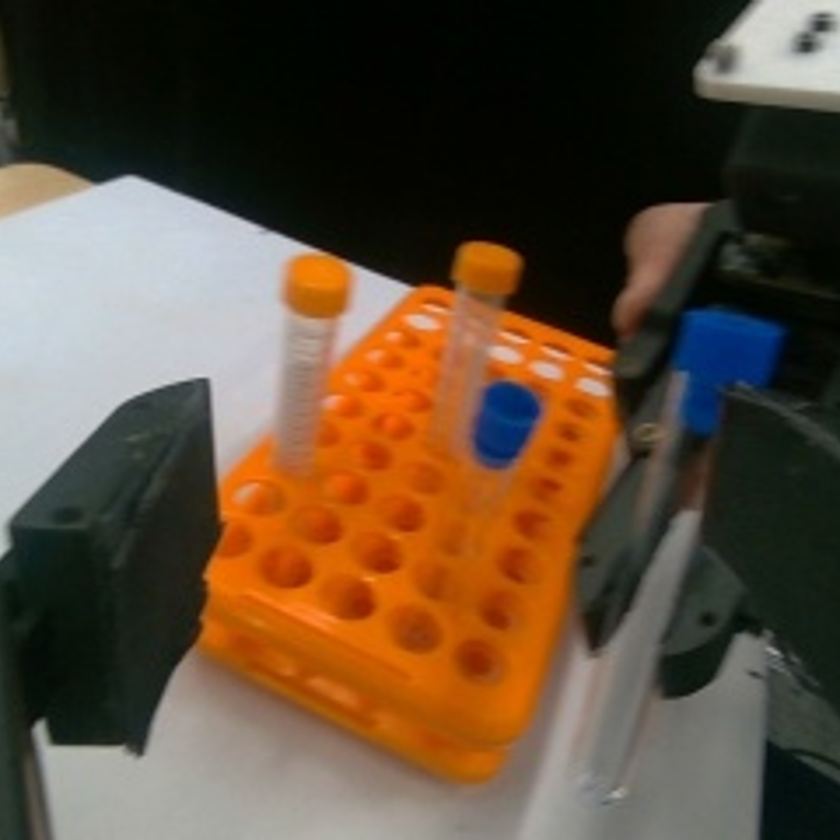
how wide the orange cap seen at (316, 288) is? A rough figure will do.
19 mm
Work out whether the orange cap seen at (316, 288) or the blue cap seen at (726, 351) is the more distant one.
the orange cap
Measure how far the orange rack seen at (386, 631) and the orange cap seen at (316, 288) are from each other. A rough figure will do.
104 mm
